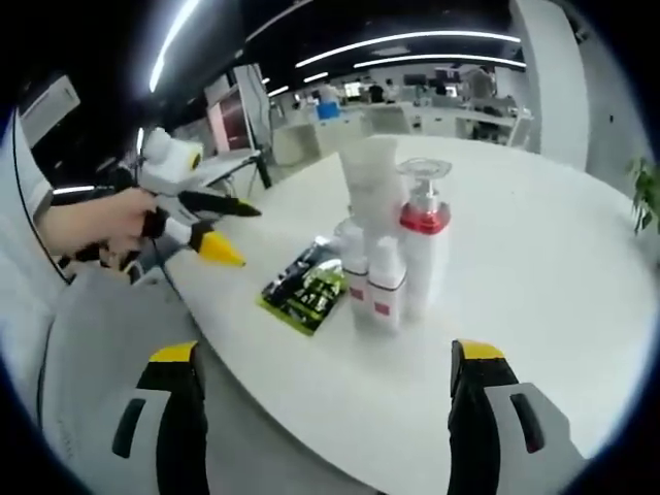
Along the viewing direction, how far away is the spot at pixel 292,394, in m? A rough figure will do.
0.19 m, roughly.

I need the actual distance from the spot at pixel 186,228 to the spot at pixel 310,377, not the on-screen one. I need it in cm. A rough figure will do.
Roughly 20 cm in a straight line.

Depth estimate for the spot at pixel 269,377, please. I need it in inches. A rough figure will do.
Depth: 8 in.

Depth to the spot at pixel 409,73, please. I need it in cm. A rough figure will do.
301 cm.

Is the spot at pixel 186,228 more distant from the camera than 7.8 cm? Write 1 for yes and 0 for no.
1

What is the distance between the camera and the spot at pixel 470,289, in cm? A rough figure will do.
Roughly 23 cm from the viewpoint.

